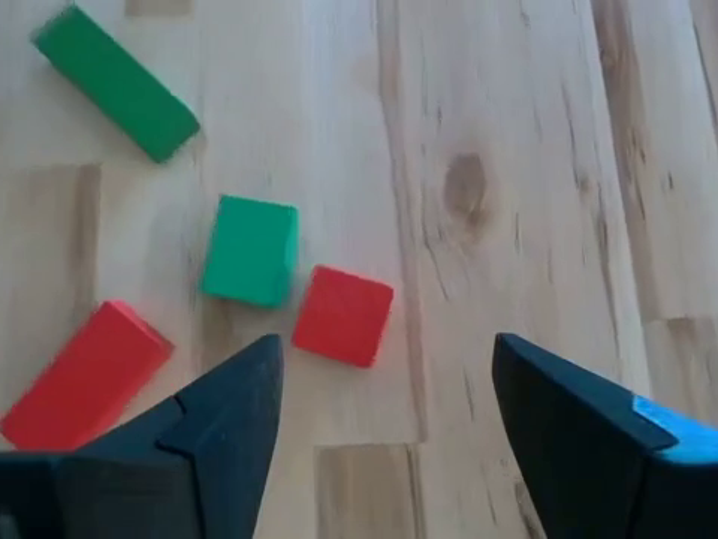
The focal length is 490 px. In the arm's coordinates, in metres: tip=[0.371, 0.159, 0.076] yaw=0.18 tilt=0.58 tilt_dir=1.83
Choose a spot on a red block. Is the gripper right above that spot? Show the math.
Red block: at (346, 306)
Going straight down, the gripper lands at: (385, 364)
Offset right in the image ≈ -0.014 m
Offset up in the image ≈ 0.019 m
Image right, in the arm's axes = (cos(yaw), sin(yaw)) = (cos(0.18), sin(0.18)) = (0.984, 0.179)
Image up, in the arm's axes = (-sin(yaw), cos(yaw)) = (-0.179, 0.984)
Move = offset right × image right + offset up × image up = -0.014 × (0.984, 0.179) + 0.019 × (-0.179, 0.984) = (-0.017, 0.016) m
New position = tip + move = (0.371, 0.159) + (-0.017, 0.016) = (0.354, 0.175) m
Length of the move = √((-0.017)² + 0.016²) = 0.023 m
Lined up (within 0.02 m)? 0.023 ≥ 0.02, so no
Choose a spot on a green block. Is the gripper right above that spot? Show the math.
Green block: at (90, 59)
Going straight down, the gripper lands at: (385, 364)
Offset right in the image ≈ -0.122 m
Offset up in the image ≈ 0.123 m
Image right, in the arm's axes = (cos(yaw), sin(yaw)) = (cos(0.18), sin(0.18)) = (0.984, 0.179)
Image up, in the arm's axes = (-sin(yaw), cos(yaw)) = (-0.179, 0.984)
Move = offset right × image right + offset up × image up = -0.122 × (0.984, 0.179) + 0.123 × (-0.179, 0.984) = (-0.142, 0.099) m
New position = tip + move = (0.371, 0.159) + (-0.142, 0.099) = (0.229, 0.258) m
Length of the move = √((-0.142)² + 0.099²) = 0.173 m
Lined up (within 0.02 m)? 0.173 ≥ 0.02, so no
